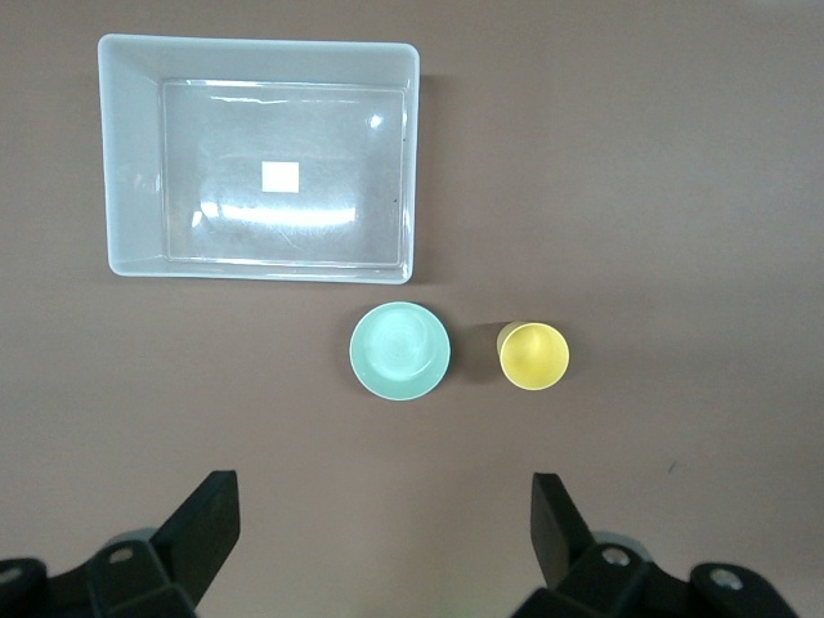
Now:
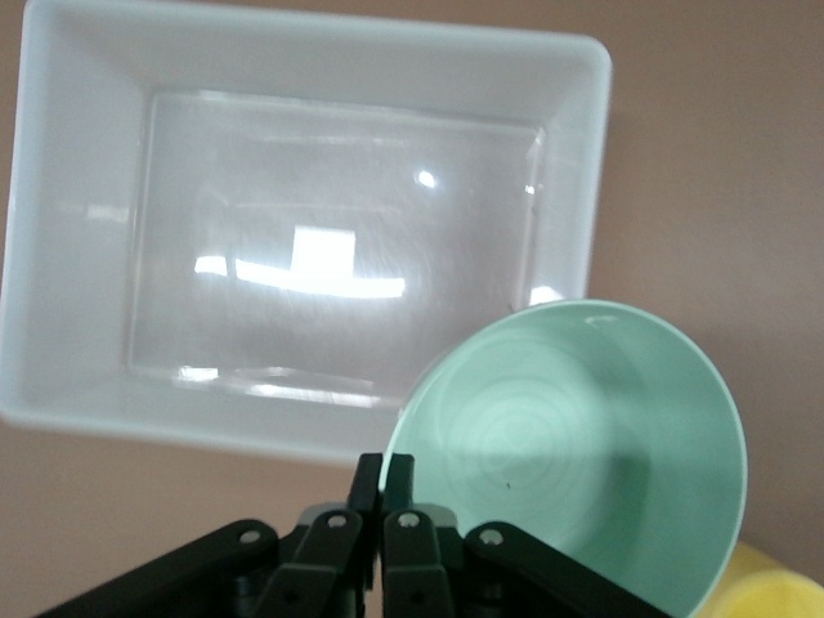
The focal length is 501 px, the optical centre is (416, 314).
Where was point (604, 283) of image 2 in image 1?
[450, 182]
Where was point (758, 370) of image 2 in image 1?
[544, 227]
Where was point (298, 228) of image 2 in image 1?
[263, 162]
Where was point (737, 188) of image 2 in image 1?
[525, 117]
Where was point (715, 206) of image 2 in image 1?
[512, 129]
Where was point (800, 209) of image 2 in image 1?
[562, 127]
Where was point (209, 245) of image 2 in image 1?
[209, 177]
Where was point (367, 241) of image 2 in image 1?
[306, 168]
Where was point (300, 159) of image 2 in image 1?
[259, 118]
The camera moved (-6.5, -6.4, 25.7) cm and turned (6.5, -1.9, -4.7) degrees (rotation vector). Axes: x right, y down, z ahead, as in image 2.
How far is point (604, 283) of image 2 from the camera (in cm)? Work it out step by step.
In image 1: (450, 182)
Lens distortion: small
Corrected for the turn = (450, 182) rotated by (-6.5, 1.9, 4.7) degrees = (474, 245)
Parallax in x = 474 - 604 = -130 px
Pixels from centre = 474 - 416 = 58 px
Depth = (focal length · move right - pixels from centre · move ahead) / parallax = (501 · (-6.5) - 58 · 25.7) / (-130) = (-3256.5 - 1490.6) / (-130) = -4747.1 / (-130) = 36.5 cm
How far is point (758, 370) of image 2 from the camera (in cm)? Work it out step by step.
In image 1: (544, 227)
Lens distortion: small
Corrected for the turn = (544, 227) rotated by (-6.5, 1.9, 4.7) degrees = (565, 295)
Parallax in x = 565 - 758 = -193 px
Pixels from centre = 565 - 416 = 149 px
Depth = (focal length · move right - pixels from centre · move ahead) / parallax = (501 · (-6.5) - 149 · 25.7) / (-193) = (-3256.5 - 3829.3) / (-193) = -7085.8 / (-193) = 36.7 cm
